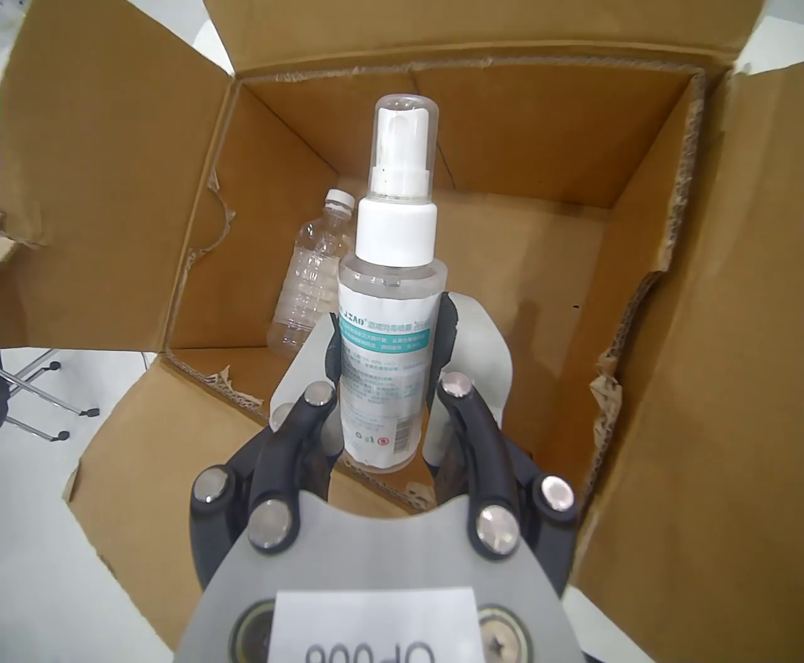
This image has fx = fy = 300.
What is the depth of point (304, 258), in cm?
31.4
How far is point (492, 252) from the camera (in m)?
0.285
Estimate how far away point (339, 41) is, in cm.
17.0
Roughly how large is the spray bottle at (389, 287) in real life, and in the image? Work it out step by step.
Physical span ~ 13.9 cm
Opposite edges: (361, 466), (421, 96)
Span in the image = sqrt((421 - 361)**2 + (466 - 96)**2) = 375 px
